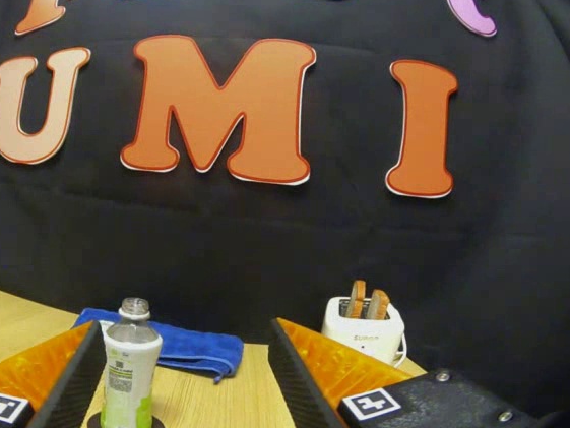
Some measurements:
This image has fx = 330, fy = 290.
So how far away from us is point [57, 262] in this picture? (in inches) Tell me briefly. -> Around 22.7 inches.
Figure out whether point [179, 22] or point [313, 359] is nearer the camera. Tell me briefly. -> Point [313, 359], by the look of it.
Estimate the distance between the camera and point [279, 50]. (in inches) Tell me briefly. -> 22.9 inches from the camera.
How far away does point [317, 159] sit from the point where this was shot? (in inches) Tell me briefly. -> 23.8 inches or so.
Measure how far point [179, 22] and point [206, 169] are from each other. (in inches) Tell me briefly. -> About 14.9 inches apart.
